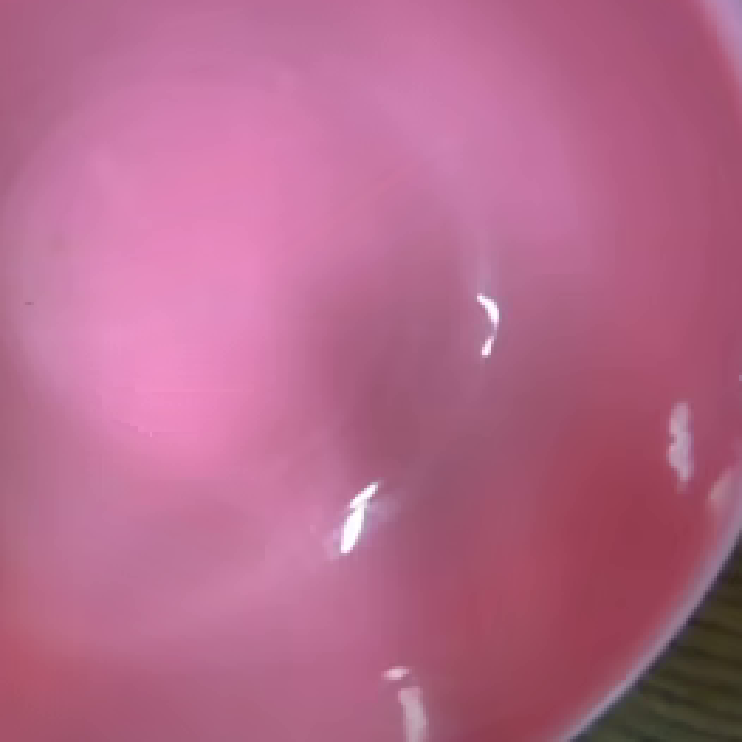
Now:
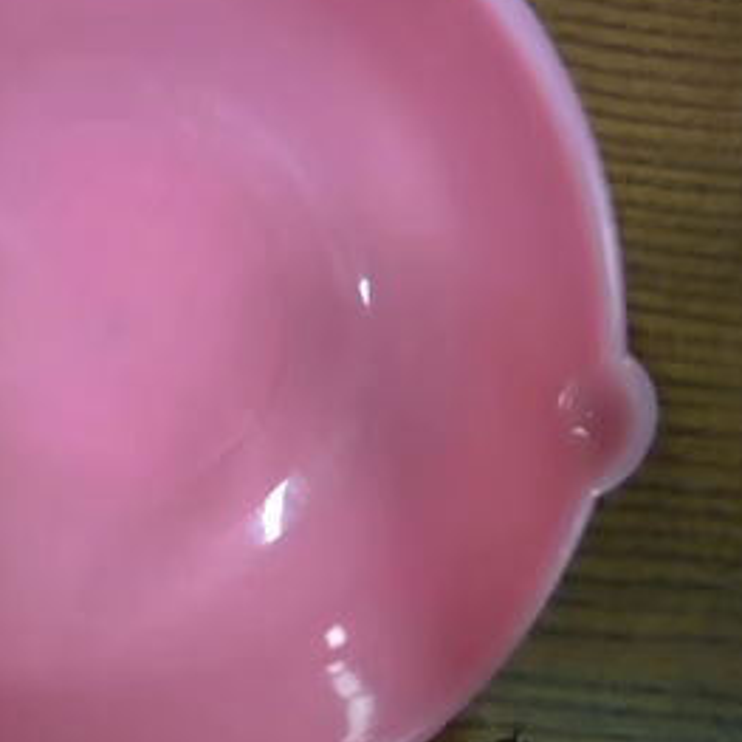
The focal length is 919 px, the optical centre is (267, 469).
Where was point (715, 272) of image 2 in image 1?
out of view
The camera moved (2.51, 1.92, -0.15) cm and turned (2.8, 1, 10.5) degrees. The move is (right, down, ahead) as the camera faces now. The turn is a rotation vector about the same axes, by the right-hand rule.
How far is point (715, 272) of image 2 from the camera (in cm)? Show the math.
In image 1: out of view, so can't triangulate
Depth by eye ≈ 10.2 cm
